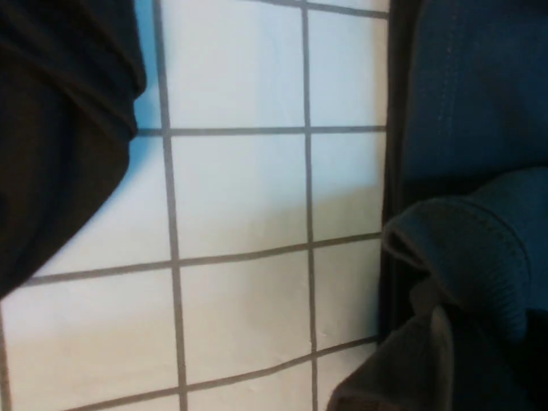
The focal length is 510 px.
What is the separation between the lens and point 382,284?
0.179 m

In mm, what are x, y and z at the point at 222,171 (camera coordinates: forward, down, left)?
(151, -10, 15)

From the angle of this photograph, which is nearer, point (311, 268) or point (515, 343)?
point (515, 343)

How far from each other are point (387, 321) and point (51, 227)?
0.114 metres

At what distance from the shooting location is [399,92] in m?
0.171

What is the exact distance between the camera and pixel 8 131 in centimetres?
11.5

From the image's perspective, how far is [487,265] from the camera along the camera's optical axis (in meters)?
0.107

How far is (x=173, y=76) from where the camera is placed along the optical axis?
143 mm

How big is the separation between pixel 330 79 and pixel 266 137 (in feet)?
0.095

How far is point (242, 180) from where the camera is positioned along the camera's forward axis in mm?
154

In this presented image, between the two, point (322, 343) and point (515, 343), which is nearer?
point (515, 343)

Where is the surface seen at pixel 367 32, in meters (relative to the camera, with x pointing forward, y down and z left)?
(0.168, -0.056, -0.031)

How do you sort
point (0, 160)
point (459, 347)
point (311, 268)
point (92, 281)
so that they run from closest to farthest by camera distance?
point (459, 347) < point (0, 160) < point (92, 281) < point (311, 268)

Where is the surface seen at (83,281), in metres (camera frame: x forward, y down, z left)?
(0.139, 0.020, 0.050)

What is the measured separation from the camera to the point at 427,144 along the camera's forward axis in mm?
173

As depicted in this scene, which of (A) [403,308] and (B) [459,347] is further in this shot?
(A) [403,308]

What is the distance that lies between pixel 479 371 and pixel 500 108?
0.125 meters

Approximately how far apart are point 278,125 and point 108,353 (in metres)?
0.081

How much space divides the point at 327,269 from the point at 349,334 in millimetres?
26

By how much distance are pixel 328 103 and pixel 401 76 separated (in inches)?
1.10

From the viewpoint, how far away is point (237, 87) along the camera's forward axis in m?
0.151

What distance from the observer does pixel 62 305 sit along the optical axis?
13.7cm

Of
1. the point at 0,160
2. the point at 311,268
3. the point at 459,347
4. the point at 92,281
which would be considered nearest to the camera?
the point at 459,347
